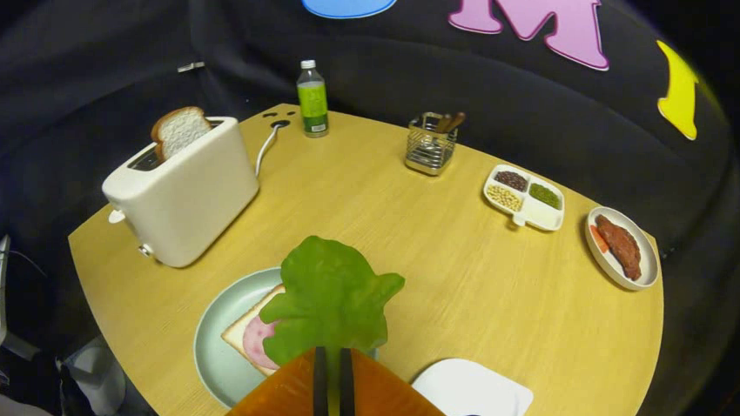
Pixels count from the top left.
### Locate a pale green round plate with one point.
(218, 351)

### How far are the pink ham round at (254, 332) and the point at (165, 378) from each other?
approximately 6.1 inches

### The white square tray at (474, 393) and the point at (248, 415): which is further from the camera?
the white square tray at (474, 393)

